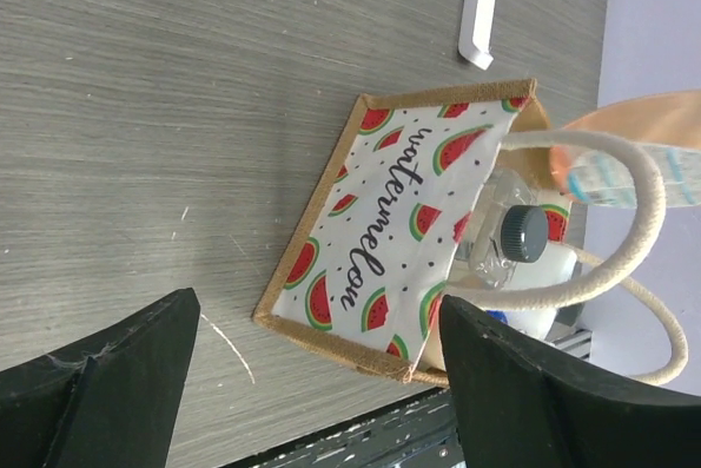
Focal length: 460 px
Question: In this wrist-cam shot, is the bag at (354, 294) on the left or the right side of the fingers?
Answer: Right

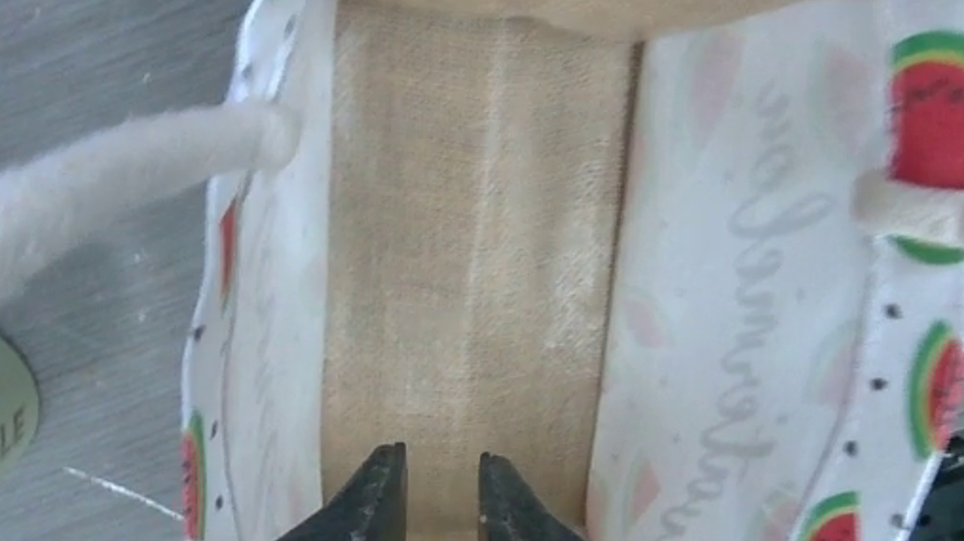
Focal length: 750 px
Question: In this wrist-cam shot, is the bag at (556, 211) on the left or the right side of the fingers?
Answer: Right

